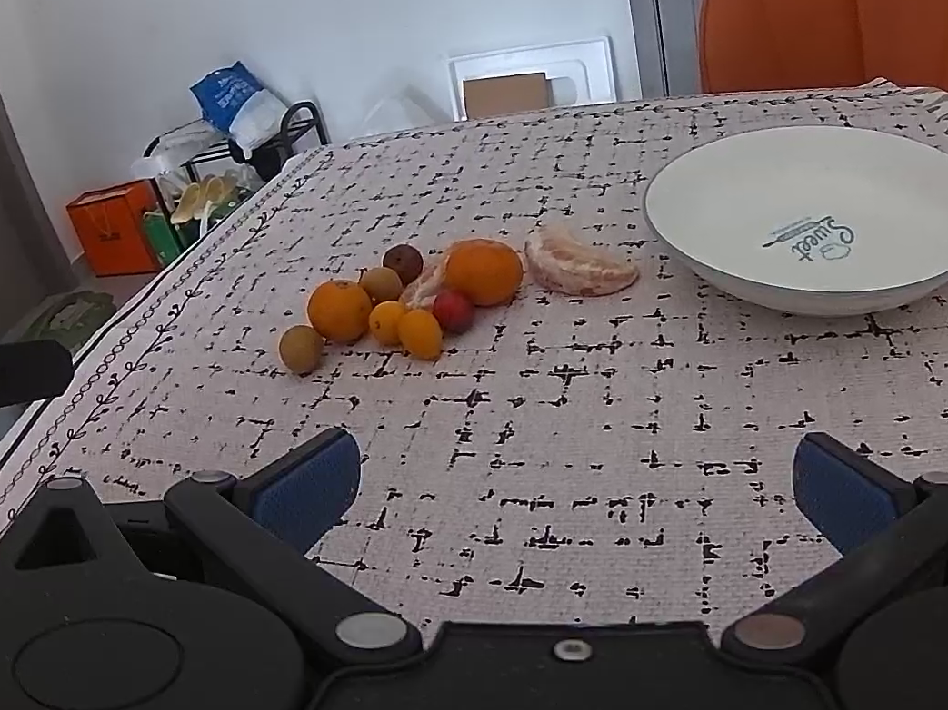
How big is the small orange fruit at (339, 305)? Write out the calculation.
True size: about 3.6 cm
Edges: (332, 340), (345, 280)
Size in pixels = sqrt((345 - 332)^2 + (340 - 280)^2) = 61 px
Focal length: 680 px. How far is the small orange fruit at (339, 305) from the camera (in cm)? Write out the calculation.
Depth = focal length * true size / size in pixels = 680 * 3.6 / 61 = 40.1 cm
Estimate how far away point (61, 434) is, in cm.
33.9
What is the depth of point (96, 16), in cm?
188.2
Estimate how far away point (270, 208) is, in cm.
59.2
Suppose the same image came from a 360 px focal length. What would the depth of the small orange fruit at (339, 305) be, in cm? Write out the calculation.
Depth = focal length * true size / size in pixels = 360 * 3.6 / 61 = 21.2 cm
